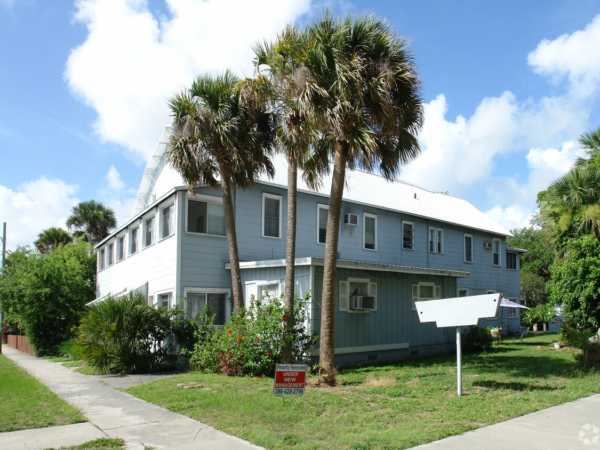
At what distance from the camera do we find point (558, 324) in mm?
16186

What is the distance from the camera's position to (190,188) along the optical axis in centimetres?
1522

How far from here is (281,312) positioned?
12.2 meters

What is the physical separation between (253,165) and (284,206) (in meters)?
4.18

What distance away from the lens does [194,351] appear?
1398 centimetres

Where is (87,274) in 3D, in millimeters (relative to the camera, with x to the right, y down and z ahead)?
(-13910, 3255, 31212)

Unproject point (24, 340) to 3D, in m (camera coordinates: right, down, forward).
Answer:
(-16.07, 6.76, 27.81)

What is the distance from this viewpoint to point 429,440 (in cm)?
630

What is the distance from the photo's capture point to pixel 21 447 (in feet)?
20.4

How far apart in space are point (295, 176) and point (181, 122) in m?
4.78

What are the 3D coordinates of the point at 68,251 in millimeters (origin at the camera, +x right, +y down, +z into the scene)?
(-15725, 1785, 32358)

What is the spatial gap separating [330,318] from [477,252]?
17993 millimetres

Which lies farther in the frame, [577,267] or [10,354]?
[10,354]

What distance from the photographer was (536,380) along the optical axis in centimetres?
1111

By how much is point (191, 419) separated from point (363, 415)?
279 centimetres

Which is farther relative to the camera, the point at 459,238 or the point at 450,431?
the point at 459,238

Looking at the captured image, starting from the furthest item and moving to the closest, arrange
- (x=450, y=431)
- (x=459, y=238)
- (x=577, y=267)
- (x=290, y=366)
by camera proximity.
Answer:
1. (x=459, y=238)
2. (x=577, y=267)
3. (x=290, y=366)
4. (x=450, y=431)

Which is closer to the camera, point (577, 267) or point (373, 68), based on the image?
point (373, 68)

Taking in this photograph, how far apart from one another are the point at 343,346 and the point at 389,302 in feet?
9.24

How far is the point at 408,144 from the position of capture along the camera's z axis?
1230 centimetres

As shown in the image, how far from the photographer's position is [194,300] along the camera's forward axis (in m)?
16.2

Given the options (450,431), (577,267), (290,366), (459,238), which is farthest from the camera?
(459,238)

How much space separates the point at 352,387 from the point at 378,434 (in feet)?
13.3
